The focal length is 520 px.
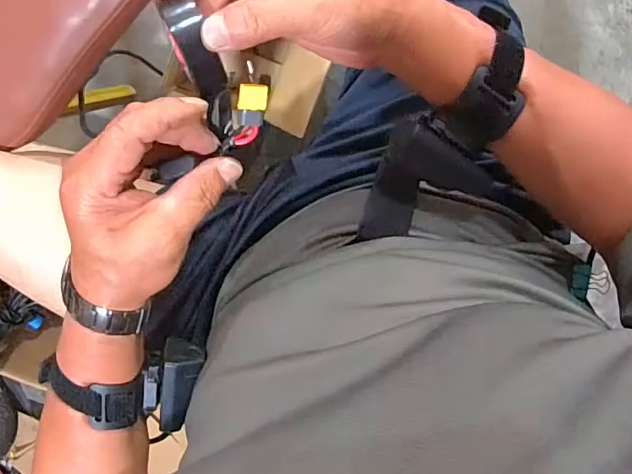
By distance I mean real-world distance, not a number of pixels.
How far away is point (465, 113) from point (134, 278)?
0.213 metres

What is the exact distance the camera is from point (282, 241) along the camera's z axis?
0.381m

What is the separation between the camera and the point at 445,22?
0.874 ft

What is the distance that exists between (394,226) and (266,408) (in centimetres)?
15.0

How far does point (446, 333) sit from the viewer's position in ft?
0.755

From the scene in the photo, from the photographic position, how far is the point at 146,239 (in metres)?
0.264

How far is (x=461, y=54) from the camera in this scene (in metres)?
0.271

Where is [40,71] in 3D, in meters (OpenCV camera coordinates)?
(-0.236, -0.140, 0.386)

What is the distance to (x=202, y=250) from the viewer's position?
18.41 inches

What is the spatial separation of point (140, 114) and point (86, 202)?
53 mm

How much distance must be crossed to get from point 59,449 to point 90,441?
0.084 feet

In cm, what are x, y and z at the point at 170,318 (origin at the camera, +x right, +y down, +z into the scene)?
(-12.8, 7.5, 45.3)

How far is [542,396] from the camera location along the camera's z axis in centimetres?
17.8

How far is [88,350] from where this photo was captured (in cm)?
29.6

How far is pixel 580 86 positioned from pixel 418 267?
14.8 centimetres

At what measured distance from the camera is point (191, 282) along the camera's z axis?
456 millimetres

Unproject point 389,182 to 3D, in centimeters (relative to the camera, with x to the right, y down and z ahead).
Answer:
(5.2, -3.7, 35.9)
